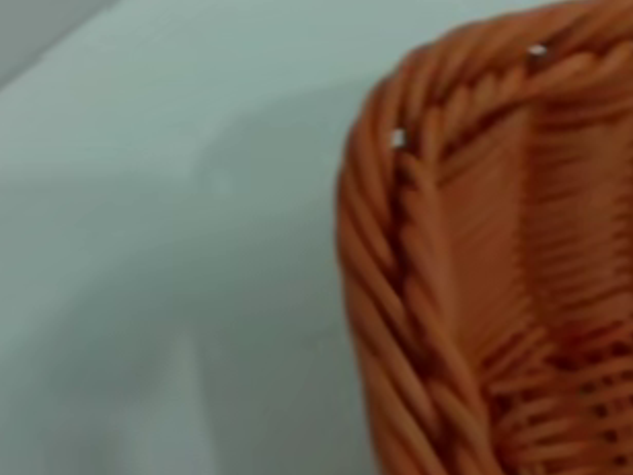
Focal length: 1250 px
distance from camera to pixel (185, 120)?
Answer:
Depth: 31.7 centimetres.
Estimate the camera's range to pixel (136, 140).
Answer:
I'd estimate 31.4 centimetres.
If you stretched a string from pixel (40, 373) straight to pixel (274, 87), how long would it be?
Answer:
About 9.5 centimetres apart.
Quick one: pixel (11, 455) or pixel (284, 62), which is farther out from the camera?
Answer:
Pixel (284, 62).
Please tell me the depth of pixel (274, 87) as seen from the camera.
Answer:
Roughly 32.3 centimetres.
